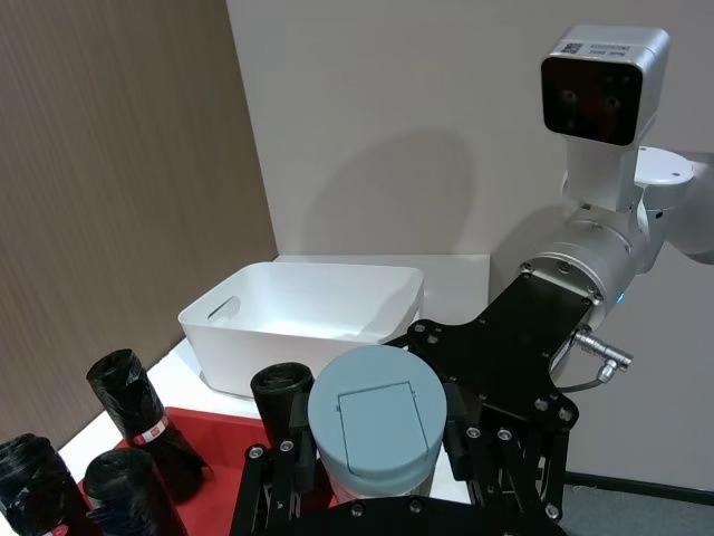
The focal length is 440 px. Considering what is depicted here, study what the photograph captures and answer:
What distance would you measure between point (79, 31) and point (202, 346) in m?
0.43

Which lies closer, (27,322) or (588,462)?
(27,322)

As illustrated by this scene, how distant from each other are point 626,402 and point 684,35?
30.30 inches

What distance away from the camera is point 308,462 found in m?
0.15

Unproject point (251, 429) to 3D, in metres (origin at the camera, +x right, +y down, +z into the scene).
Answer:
(-0.106, 0.165, 0.433)

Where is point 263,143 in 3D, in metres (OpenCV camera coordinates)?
(-0.208, -0.259, 0.956)

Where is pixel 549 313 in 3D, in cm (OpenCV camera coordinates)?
(10.2, 2.7, 23.5)

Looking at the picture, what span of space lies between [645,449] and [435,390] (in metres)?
1.19

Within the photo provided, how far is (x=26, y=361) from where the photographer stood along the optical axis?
19.52 inches

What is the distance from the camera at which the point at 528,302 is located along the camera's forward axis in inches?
9.56

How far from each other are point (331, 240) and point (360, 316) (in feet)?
1.11

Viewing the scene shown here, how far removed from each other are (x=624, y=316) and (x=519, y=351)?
0.88 metres

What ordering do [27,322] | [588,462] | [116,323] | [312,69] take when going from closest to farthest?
[27,322], [116,323], [312,69], [588,462]

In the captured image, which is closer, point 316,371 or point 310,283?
point 316,371

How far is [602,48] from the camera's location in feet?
0.56

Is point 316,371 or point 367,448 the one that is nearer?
point 367,448

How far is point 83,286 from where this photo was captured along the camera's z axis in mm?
565

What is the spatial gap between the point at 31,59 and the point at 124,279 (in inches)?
11.43

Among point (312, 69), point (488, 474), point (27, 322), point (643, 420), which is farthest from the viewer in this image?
point (643, 420)

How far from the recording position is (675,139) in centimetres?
75.9

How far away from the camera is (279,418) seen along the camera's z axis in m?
0.34

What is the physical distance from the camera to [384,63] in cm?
82.6

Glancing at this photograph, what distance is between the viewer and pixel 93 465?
0.897ft
